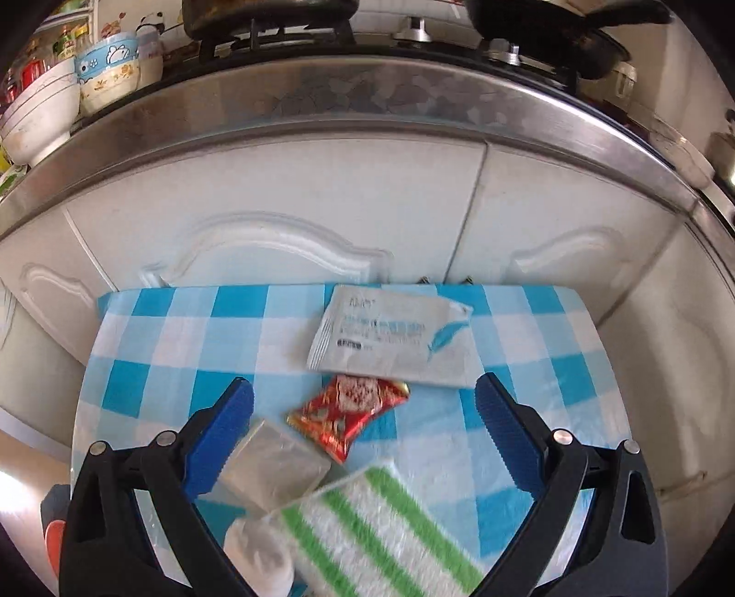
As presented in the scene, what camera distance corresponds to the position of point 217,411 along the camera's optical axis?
8.1 centimetres

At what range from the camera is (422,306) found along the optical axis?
249 mm

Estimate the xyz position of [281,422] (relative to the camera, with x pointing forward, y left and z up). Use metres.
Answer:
(0.195, 0.063, -0.094)

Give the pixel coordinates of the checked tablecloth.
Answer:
[528, 331]

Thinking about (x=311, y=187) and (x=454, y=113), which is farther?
(x=311, y=187)

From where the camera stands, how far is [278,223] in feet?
0.74

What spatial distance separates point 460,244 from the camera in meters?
0.26

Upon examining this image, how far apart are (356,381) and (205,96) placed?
0.22 m

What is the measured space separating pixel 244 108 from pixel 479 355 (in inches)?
10.53

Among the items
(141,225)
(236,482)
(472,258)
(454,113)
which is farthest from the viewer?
(472,258)

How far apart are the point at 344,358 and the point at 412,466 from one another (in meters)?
0.10

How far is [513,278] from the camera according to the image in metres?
0.30

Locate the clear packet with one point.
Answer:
[276,464]

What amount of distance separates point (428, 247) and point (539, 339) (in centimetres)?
15.5

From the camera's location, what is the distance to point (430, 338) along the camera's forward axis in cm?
22.4

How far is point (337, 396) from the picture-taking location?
0.654 feet

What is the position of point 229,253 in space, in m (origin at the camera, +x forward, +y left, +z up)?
(0.245, 0.128, 0.044)

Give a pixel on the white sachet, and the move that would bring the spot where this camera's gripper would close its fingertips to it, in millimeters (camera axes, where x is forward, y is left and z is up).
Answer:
[388, 340], offset (97, -21, 2)

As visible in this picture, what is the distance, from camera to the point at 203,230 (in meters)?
0.22
